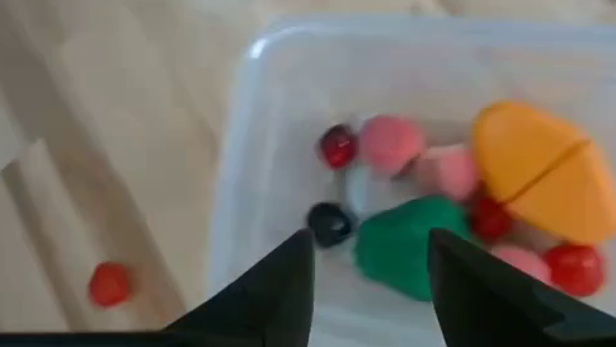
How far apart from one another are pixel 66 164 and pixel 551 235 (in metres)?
0.305

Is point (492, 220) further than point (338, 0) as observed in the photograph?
No

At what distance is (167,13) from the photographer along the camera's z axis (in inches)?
11.03

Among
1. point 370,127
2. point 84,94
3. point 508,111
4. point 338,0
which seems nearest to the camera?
point 508,111

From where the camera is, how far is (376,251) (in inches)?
7.61

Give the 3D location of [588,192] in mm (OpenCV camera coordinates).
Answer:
(118, 8, 164)

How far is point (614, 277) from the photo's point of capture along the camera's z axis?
187 mm

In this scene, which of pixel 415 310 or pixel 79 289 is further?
pixel 79 289

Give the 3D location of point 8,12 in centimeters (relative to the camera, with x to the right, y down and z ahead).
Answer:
(-22.4, -12.1, 32.4)

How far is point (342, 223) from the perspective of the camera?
215 mm

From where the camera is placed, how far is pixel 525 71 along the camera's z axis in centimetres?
20.7

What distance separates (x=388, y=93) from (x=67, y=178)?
0.225 meters

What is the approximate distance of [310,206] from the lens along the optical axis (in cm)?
23.8

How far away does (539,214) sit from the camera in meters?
0.174

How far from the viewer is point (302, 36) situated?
0.533 feet

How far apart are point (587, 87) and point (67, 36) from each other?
0.334 meters

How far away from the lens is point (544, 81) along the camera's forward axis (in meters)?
0.204

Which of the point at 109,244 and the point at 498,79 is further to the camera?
the point at 109,244

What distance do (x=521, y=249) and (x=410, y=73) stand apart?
10.9 centimetres

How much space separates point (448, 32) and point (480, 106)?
0.146 ft

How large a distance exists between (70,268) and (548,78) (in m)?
0.317

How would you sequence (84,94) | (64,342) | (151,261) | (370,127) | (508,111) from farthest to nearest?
1. (84,94)
2. (151,261)
3. (370,127)
4. (508,111)
5. (64,342)

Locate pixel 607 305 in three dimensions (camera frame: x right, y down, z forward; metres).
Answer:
(0.144, 0.064, 0.187)
